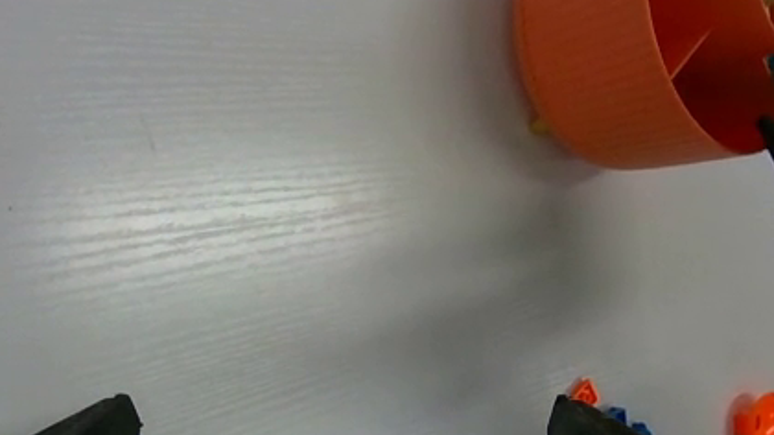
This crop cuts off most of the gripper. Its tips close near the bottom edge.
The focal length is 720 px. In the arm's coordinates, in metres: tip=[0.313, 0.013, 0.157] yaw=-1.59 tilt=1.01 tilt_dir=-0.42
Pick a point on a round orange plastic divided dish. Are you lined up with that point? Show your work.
Round orange plastic divided dish: at (636, 59)
Spot straight below the gripper: (143, 382)
Gap right in the picture ≈ 0.189 m
Gap up in the picture ≈ 0.137 m
Picture right, in the arm's axes = (cos(yaw), sin(yaw)) = (cos(-1.59), sin(-1.59)) = (-0.019, -1.000)
Picture up, in the arm's axes = (-sin(yaw), cos(yaw)) = (1.000, -0.019)
Move = gap right × picture right + gap up × picture up = 0.189 × (-0.019, -1.000) + 0.137 × (1.000, -0.019) = (0.133, -0.192) m
New position = tip + move = (0.313, 0.013) + (0.133, -0.192) = (0.446, -0.179) m
Distance to move = √(0.133² + (-0.192)²) = 0.234 m
Lined up (within 0.02 m)? 0.234 ≥ 0.02, so no
